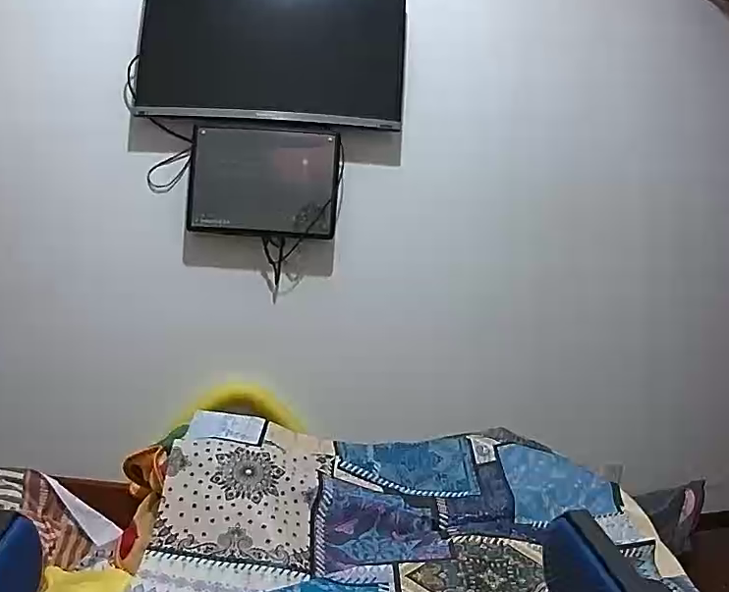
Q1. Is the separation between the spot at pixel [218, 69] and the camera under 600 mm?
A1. No

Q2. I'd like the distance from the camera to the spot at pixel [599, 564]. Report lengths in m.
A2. ~0.093 m

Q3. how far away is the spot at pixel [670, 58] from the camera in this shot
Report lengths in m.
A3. ~1.810 m

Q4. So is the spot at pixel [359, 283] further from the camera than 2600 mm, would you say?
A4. No

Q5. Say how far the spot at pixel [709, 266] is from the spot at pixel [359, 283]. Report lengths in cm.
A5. ~126.0 cm

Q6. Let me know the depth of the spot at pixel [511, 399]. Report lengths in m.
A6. ~1.818 m

